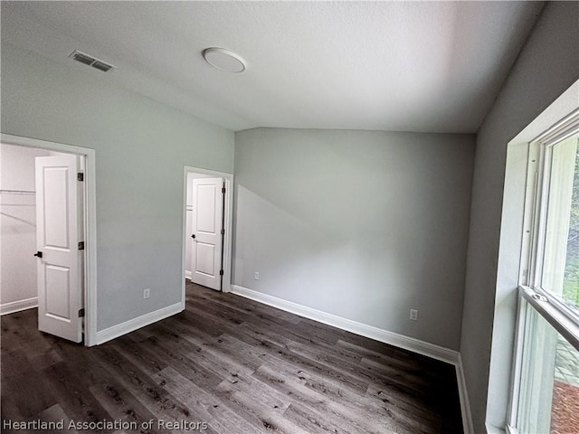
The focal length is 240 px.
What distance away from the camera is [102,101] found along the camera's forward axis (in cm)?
239

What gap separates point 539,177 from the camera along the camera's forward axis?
4.10 ft

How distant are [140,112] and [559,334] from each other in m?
3.70

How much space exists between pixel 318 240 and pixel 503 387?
85.5 inches

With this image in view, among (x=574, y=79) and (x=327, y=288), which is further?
(x=327, y=288)

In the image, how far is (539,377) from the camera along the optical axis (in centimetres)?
114

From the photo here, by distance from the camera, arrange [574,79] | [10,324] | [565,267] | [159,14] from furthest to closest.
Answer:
[10,324], [159,14], [565,267], [574,79]

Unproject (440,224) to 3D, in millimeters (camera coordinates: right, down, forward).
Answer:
(1611, 82, 2543)

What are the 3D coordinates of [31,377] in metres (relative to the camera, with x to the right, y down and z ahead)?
(-2.16, 1.34, 1.99)

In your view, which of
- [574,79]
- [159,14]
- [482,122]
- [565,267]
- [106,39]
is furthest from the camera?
[482,122]

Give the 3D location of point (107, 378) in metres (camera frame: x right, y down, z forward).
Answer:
(-1.56, 1.38, 2.03)

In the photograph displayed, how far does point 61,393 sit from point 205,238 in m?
2.62

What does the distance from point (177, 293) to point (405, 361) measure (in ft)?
9.56

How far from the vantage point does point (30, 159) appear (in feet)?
10.7

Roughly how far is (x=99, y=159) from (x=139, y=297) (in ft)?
5.31

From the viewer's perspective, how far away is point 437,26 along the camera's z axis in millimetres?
1118

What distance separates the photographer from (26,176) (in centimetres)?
323

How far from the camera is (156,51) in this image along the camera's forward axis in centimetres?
167

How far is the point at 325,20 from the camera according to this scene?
1190 millimetres

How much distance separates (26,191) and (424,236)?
16.7 feet

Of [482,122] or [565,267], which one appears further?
[482,122]

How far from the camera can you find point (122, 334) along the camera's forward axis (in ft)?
8.83

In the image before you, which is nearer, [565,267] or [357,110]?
[565,267]
